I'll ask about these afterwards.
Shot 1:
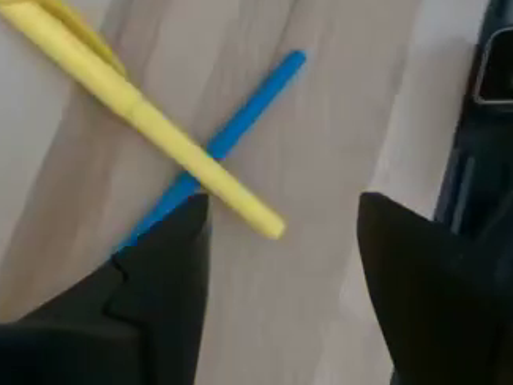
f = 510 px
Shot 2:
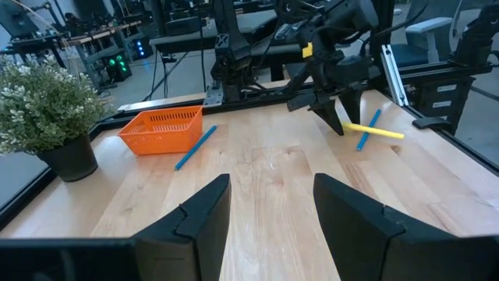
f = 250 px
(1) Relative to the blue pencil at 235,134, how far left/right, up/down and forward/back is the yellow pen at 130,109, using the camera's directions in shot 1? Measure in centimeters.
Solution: 3.8 centimeters left; 0.9 centimeters up; 3.2 centimeters back.
